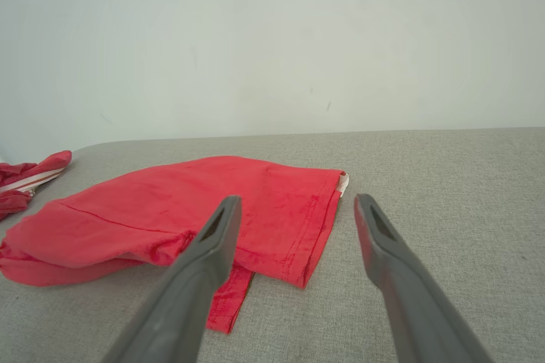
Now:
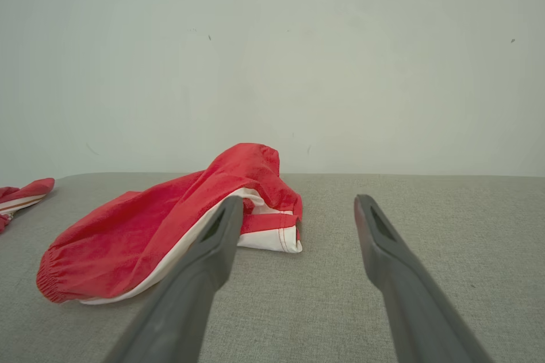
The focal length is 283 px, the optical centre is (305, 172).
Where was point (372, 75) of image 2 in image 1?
[399, 16]
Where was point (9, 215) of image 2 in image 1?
[30, 191]
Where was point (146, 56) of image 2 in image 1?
[147, 12]
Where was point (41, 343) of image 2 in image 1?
[70, 323]
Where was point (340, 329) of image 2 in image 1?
[375, 307]
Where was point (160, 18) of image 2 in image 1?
out of view
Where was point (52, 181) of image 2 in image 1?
[68, 153]
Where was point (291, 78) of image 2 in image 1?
[307, 26]
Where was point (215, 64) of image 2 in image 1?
[222, 15]
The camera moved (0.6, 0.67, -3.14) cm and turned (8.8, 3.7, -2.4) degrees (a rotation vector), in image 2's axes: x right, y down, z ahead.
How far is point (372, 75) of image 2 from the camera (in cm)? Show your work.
Same point in image 1: (399, 16)
Lens distortion: small
Corrected for the turn = (399, 16) rotated by (-8.8, -3.7, 2.4) degrees = (379, 74)
Parallax in x = 379 - 372 = 7 px, too small to triangulate
Depth by eye ~ 53.4 cm
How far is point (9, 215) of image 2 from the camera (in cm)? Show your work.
Same point in image 1: (30, 191)
Lens distortion: too large to triangulate
Depth by eye ~ 40.7 cm
